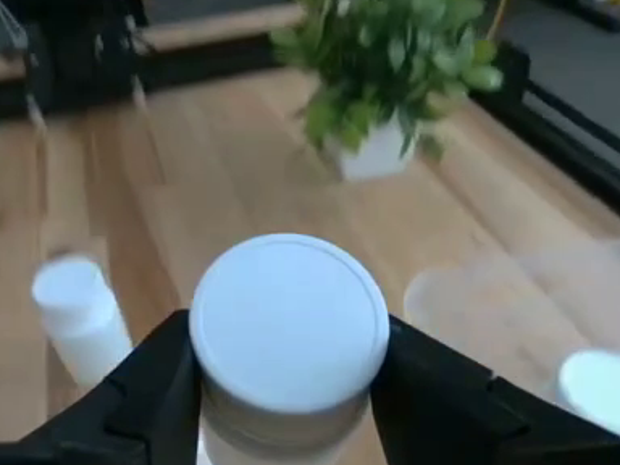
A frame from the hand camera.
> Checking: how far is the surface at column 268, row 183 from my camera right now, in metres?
The surface at column 268, row 183 sits about 0.439 metres away.
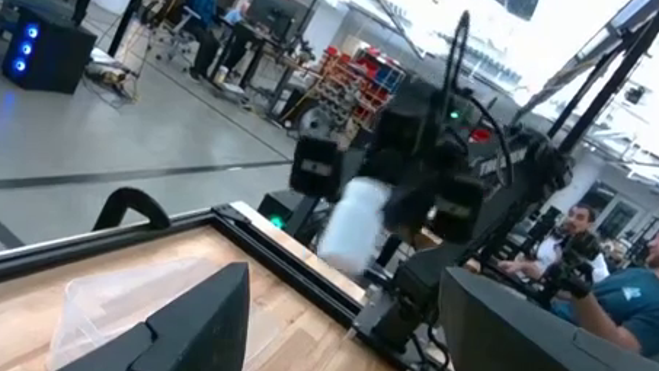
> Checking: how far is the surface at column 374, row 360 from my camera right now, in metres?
The surface at column 374, row 360 sits about 0.736 metres away.
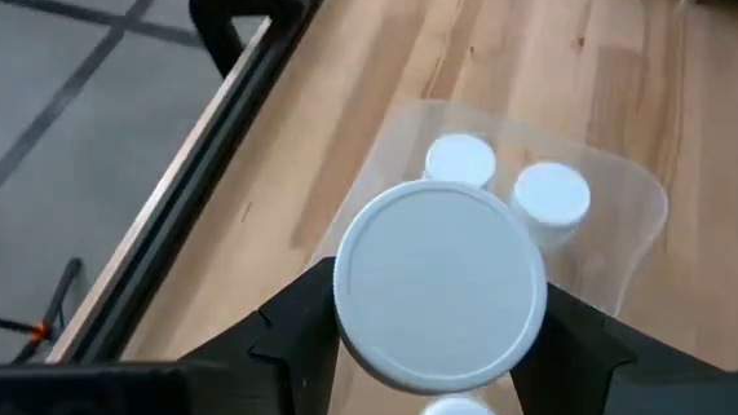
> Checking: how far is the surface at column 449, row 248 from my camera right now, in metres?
The surface at column 449, row 248 sits about 0.076 metres away.
